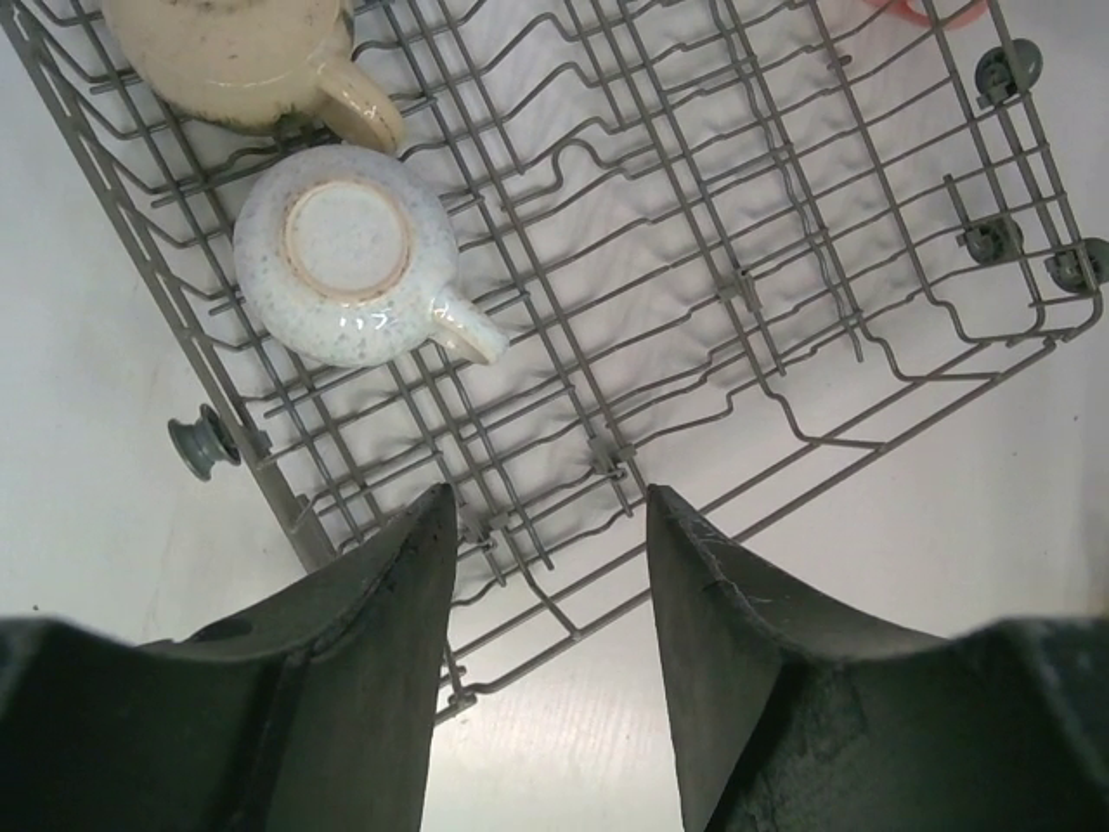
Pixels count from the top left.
Question: Judging by the photo, is the white speckled mug seen at column 343, row 241 more to the left or more to the right than the dish rack seen at column 756, row 267?
Answer: Left

Question: I need the dish rack seen at column 756, row 267 at the tan mug seen at column 248, row 65. Do I move it left or right in the picture?
Answer: Left

Question: Say whether the tan mug seen at column 248, row 65 appears up or down from the dish rack seen at column 756, row 267 in the image.
Answer: Up

Question: The dish rack seen at column 756, row 267 is fixed in place. Closer to the camera or farther from it: which way does the tan mug seen at column 248, row 65 have to go to reach it?
Answer: Farther

Question: Based on the image, is the white speckled mug seen at column 343, row 241 more than 6 cm across? (Y/N)
Answer: Y

Question: Tell me whether the white speckled mug seen at column 343, row 241 needs to go down or up in the image to reach the tan mug seen at column 248, row 65.
Answer: Up

Question: hey, quick one: if someone slid the dish rack seen at column 756, row 267 over to the white speckled mug seen at column 343, row 241, would it be getting closer to the camera or farther from it?
Answer: Closer

